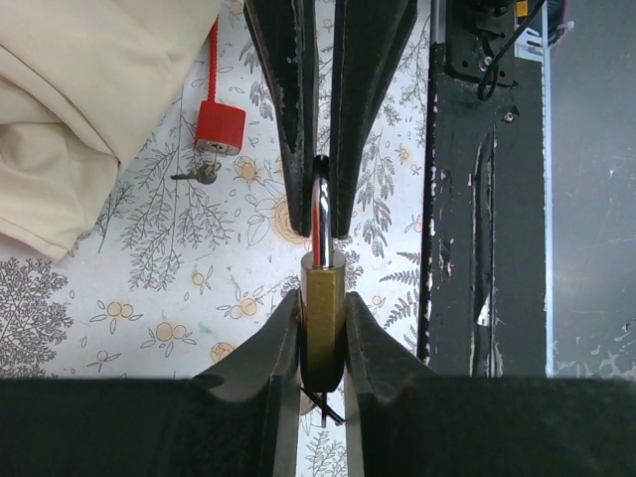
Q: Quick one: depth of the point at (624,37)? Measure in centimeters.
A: 46.0
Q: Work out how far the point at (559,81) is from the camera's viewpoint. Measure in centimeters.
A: 42.5
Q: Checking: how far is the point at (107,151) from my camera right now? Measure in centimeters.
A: 27.1
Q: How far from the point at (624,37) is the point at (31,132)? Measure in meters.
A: 0.570
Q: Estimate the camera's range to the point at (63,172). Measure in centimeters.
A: 25.6
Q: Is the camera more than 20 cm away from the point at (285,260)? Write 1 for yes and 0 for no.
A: 1
